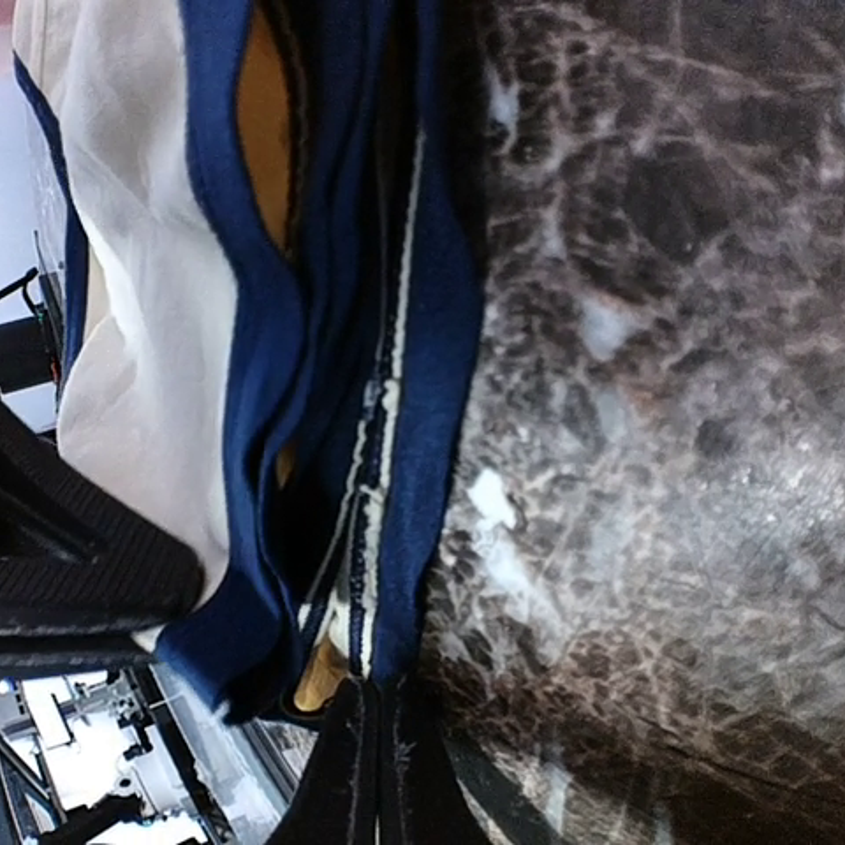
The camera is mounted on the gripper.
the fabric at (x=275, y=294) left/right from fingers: left 1.1 cm
